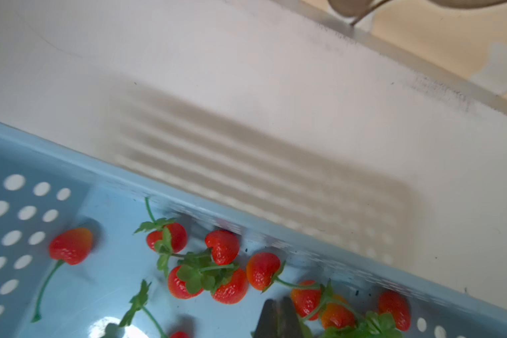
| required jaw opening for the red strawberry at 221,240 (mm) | 20 |
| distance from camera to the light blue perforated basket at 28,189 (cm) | 13 |
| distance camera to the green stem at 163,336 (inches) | 6 |
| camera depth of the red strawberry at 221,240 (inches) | 6 |
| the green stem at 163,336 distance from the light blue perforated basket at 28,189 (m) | 0.12 |
